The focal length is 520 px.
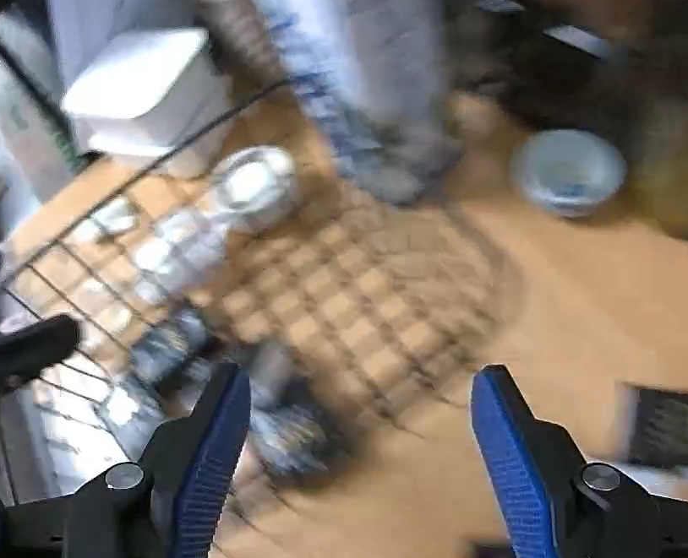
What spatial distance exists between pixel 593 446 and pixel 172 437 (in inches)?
10.03

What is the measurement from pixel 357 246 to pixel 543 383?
0.533 feet

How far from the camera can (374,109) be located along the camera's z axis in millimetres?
297

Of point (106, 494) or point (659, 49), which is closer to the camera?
point (106, 494)

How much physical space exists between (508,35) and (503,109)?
76mm

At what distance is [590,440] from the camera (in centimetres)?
26.5

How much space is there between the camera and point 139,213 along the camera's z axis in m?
0.462

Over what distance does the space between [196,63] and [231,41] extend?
0.145 feet

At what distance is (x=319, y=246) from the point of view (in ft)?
1.259

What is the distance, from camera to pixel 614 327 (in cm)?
29.3

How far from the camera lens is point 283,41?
29.4 centimetres

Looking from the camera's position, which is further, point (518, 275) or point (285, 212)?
point (285, 212)

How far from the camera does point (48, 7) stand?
391 mm

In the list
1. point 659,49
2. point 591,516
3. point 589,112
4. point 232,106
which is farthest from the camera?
point 232,106

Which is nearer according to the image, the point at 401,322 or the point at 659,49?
the point at 659,49

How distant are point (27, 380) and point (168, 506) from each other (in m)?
0.117

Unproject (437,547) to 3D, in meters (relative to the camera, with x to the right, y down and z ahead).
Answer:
(0.051, 0.151, 0.261)

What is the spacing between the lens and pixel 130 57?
16.68 inches

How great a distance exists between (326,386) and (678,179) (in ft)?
0.842

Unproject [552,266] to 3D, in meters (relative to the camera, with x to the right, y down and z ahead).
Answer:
(0.137, -0.007, 0.326)

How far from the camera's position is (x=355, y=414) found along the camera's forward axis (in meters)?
0.314

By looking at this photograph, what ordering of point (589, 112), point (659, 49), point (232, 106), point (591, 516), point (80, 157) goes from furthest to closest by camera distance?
point (80, 157)
point (232, 106)
point (589, 112)
point (659, 49)
point (591, 516)

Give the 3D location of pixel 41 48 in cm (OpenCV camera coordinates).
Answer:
(-30.7, -22.6, 42.5)
